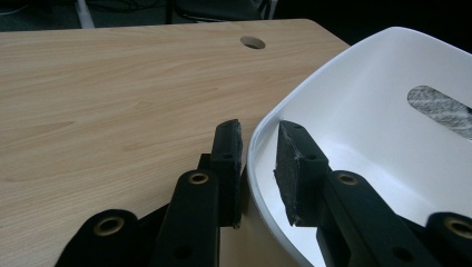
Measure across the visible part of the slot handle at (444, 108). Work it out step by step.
Real size: about 2.2 cm
Opposite edges: (437, 121), (450, 98)
Size in pixels = sqrt((450 - 437)^2 + (121 - 98)^2) = 26 px
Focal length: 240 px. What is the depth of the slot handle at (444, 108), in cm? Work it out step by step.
Distance from the camera = focal length * real size / size in pixels = 240 * 2.2 / 26 = 20.3 cm
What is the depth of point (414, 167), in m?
0.238
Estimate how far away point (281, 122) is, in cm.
11.4
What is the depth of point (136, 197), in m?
0.208
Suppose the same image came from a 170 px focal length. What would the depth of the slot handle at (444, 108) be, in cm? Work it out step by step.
Distance from the camera = focal length * real size / size in pixels = 170 * 2.2 / 26 = 14.4 cm
